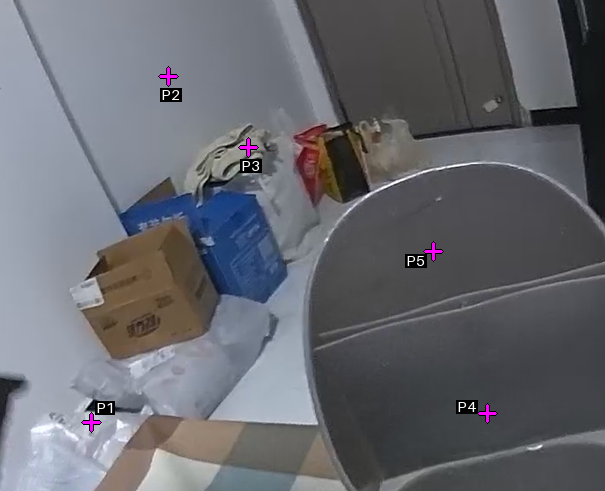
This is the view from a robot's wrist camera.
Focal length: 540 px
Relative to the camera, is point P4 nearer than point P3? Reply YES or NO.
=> YES.
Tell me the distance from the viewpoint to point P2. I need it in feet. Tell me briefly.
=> About 5.4 ft.
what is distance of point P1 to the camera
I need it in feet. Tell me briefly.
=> It's about 3.4 ft away.
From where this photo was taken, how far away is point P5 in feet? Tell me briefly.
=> Somewhere near 0.6 ft.
